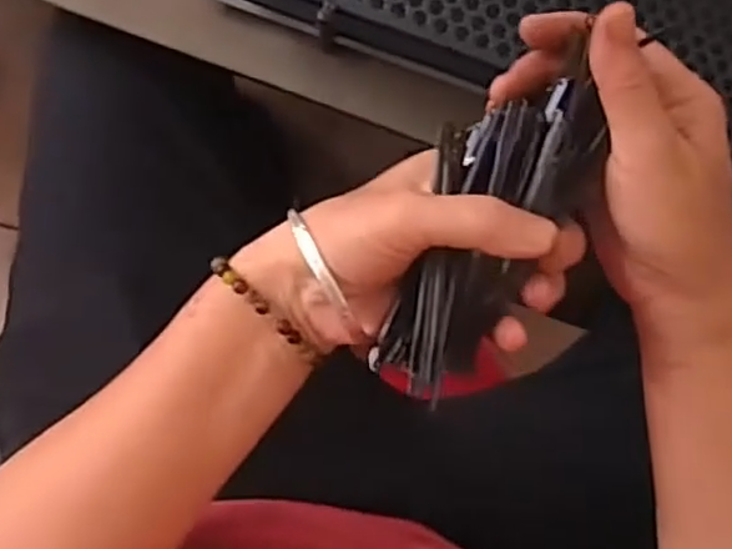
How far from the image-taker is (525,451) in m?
0.57

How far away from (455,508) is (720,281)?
0.34 metres

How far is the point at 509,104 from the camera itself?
300mm

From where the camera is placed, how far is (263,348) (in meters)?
0.33

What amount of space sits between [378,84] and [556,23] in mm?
187

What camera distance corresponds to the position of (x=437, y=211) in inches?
11.49

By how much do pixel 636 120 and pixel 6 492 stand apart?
278 mm

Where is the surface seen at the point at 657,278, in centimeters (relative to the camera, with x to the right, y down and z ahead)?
(11.8, 0.1, 31.2)

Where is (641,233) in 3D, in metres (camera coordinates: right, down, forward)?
(0.108, -0.016, 0.299)

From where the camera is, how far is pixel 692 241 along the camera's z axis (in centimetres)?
29.4

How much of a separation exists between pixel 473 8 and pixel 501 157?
0.13 m

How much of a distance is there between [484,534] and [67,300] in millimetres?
324

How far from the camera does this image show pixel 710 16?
411 mm

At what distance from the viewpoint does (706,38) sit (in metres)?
0.41

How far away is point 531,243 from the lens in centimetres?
28.8

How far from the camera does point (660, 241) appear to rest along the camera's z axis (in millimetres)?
297

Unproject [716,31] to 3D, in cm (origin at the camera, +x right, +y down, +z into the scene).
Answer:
(19.5, -13.5, 41.1)
